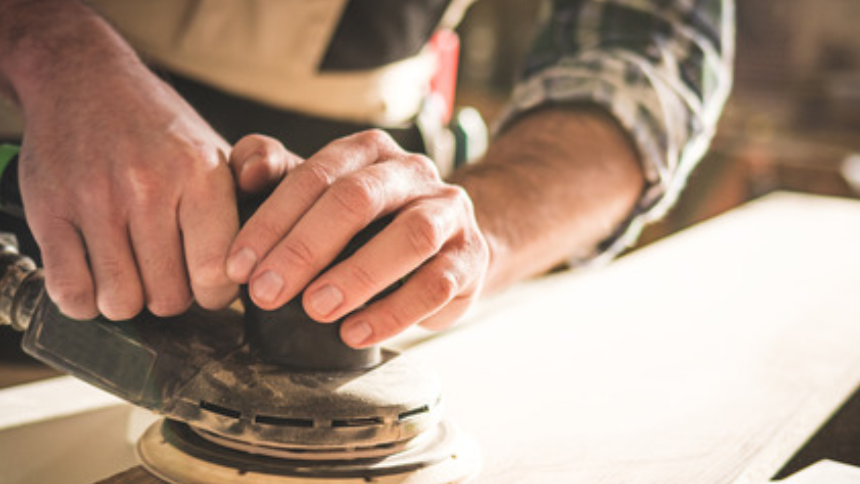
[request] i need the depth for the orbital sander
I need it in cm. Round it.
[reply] 68
